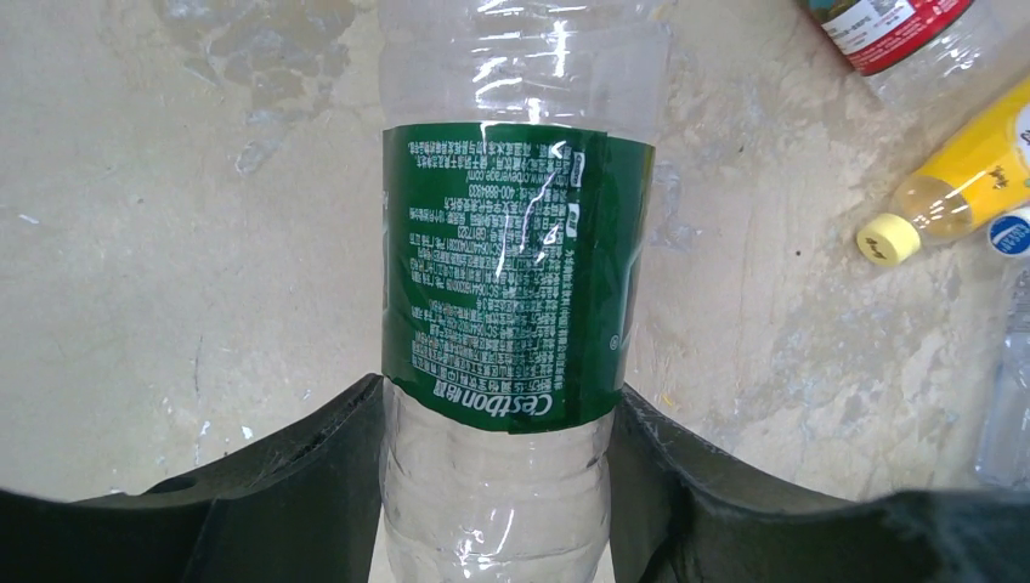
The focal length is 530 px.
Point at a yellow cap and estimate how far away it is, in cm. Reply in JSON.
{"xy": [888, 237], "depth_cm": 30.9}
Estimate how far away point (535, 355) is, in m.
0.095
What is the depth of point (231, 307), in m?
0.284
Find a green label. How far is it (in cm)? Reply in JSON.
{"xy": [516, 199], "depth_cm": 9.0}
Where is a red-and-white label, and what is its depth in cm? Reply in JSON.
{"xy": [881, 29], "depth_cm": 29.6}
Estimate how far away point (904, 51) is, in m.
0.298
